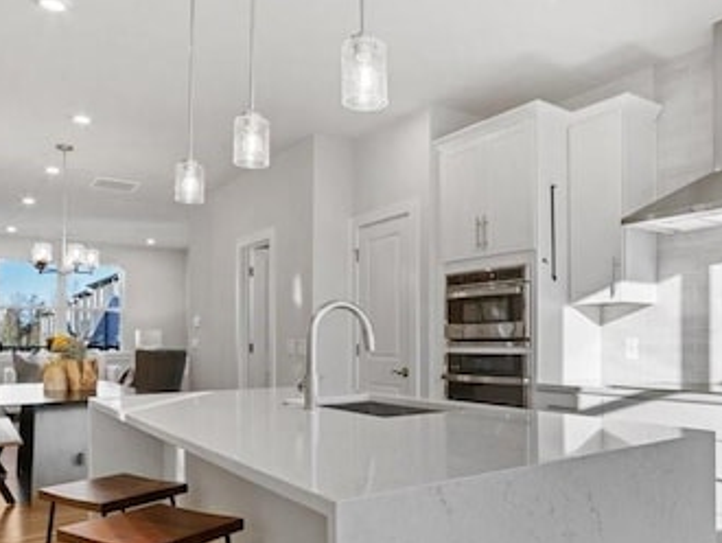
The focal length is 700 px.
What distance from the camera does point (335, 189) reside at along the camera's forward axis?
555cm

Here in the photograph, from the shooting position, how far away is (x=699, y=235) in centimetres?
358

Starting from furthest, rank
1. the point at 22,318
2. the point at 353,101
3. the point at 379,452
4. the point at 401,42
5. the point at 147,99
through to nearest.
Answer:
the point at 22,318, the point at 147,99, the point at 401,42, the point at 353,101, the point at 379,452

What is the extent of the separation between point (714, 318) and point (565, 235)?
91cm

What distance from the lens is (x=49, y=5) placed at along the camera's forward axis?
11.7 feet

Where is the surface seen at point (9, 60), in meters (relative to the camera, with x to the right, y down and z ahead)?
(-1.93, -1.15, 4.27)

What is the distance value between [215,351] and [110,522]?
18.7 feet

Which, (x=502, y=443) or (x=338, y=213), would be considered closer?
(x=502, y=443)

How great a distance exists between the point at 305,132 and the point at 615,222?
104 inches

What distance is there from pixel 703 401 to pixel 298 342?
3.41 metres

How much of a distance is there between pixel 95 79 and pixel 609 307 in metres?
3.36

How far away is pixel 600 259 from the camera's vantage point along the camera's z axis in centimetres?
372

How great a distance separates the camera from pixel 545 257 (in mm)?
3825

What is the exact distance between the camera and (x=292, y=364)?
19.1 feet

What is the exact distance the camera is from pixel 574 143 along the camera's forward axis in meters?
3.94

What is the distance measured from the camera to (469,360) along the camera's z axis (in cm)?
416

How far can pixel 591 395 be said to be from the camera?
3.33 m

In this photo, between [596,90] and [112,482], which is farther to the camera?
[596,90]

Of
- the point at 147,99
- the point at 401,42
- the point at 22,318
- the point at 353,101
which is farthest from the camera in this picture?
the point at 22,318

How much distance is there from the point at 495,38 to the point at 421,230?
55.8 inches

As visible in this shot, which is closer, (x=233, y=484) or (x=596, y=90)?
(x=233, y=484)

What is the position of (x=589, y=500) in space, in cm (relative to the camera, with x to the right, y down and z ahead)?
(46, 46, 135)

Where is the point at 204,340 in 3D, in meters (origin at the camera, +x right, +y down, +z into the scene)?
(-1.69, 0.79, 7.91)
